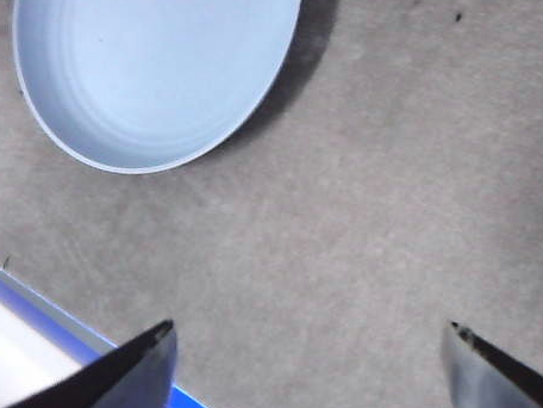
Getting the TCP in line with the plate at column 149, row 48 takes eleven centimetres to the left and six centimetres up.
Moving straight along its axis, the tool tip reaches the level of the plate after twenty-five centimetres.
